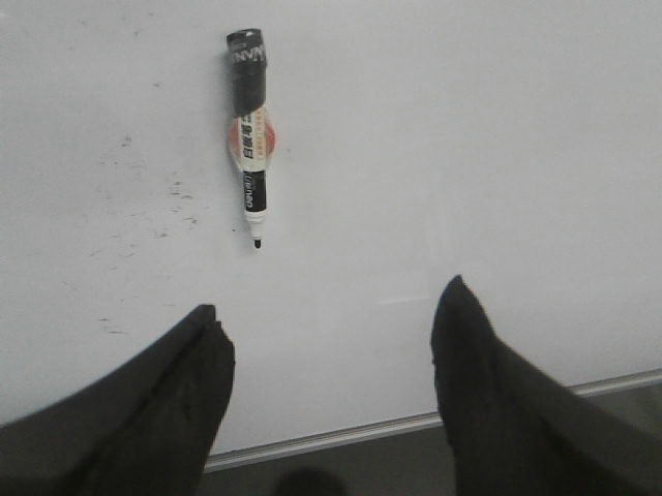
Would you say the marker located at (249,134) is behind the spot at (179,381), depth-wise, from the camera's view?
yes

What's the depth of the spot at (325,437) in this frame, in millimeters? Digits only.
451

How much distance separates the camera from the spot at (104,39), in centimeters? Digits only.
29.5

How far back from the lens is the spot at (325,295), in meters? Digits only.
0.391

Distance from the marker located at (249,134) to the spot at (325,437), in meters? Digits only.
0.285

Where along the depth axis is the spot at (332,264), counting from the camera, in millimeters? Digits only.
381

